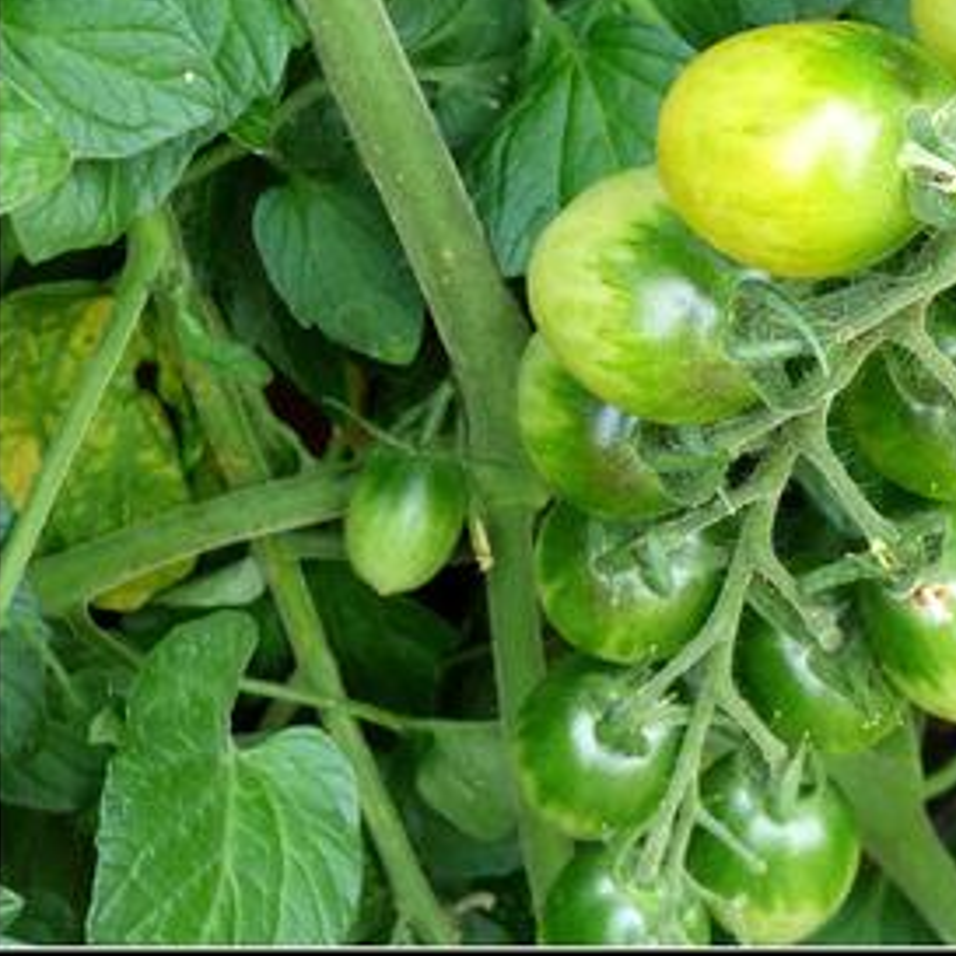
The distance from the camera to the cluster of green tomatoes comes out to 43 centimeters.
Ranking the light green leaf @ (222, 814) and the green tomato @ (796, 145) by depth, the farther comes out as the light green leaf.
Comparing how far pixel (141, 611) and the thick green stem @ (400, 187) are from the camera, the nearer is the thick green stem @ (400, 187).
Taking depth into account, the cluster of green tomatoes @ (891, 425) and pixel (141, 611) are 19 centimeters apart.
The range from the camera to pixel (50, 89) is 46 centimeters.
